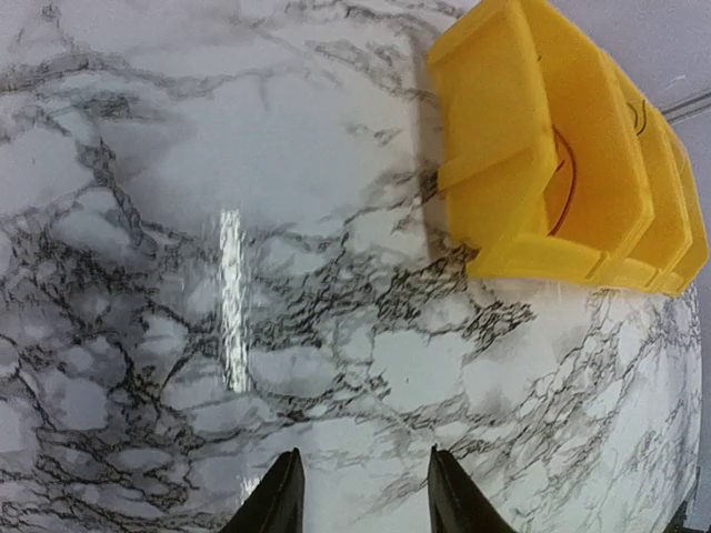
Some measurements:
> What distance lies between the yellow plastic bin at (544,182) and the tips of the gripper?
5.0 in.
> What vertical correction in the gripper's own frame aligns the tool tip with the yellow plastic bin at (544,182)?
2.5 in up.
